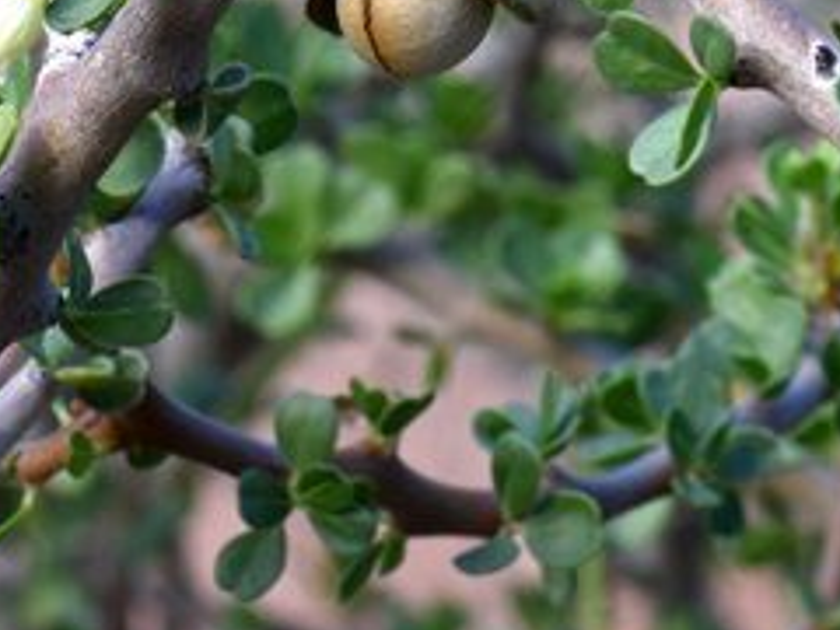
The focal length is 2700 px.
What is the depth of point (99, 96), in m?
0.17
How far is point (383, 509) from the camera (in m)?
0.20
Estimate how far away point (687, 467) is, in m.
0.21
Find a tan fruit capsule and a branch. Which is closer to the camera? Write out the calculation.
Tan fruit capsule: at (411, 1), depth: about 16.8 cm
Branch: at (390, 470), depth: about 20.2 cm
Compare the depths: 16.8 < 20.2
Answer: tan fruit capsule
